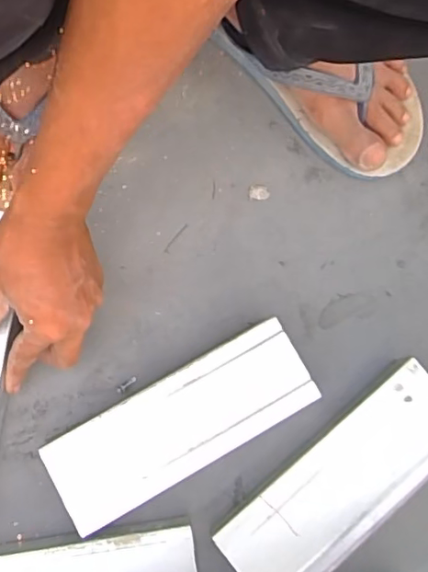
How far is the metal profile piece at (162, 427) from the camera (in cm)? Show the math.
Edge pixels: (59, 496), (300, 358)
Actual span ≈ 22.3 cm
Span in pixels = sqrt((300 - 59)^2 + (496 - 358)^2) = 278 px
Focal length ≈ 560 px
Depth = focal length * actual span / span in pixels = 560 * 22.3 / 278 = 44.9 cm
